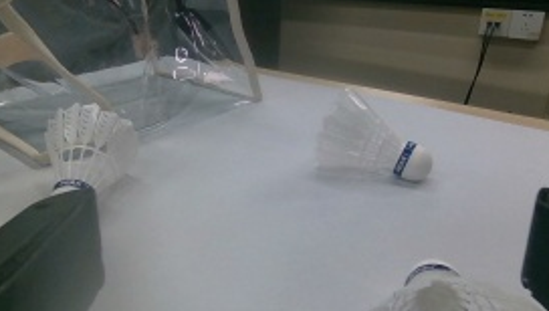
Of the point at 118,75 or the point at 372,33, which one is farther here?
the point at 372,33

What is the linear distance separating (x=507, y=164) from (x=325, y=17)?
57.42 inches

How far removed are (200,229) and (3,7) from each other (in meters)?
0.172

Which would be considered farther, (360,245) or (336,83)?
(336,83)

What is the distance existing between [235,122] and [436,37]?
1.255 m

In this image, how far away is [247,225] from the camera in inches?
10.30

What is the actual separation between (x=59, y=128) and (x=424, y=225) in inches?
9.37

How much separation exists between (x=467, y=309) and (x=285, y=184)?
162 millimetres

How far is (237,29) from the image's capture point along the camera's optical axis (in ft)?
1.439

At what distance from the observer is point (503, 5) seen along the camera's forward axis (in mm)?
1337

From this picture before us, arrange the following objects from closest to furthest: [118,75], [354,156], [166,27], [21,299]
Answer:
[21,299]
[354,156]
[118,75]
[166,27]

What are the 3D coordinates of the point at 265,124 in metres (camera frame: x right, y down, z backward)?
(-0.009, -0.030, -0.424)

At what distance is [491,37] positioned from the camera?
138.6 centimetres

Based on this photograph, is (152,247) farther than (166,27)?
No

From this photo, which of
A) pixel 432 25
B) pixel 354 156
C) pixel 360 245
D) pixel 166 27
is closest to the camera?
pixel 360 245

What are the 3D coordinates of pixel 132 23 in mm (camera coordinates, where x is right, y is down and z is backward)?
(-118, -110, -367)

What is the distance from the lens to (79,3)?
31.2 centimetres

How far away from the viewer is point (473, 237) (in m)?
0.248

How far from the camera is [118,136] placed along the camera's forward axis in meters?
0.298

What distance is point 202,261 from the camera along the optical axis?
9.07 inches

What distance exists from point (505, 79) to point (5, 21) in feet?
4.799

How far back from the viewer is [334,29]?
1691 millimetres

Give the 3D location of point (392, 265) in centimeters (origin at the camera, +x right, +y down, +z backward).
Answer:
(6.1, 5.7, -22.5)
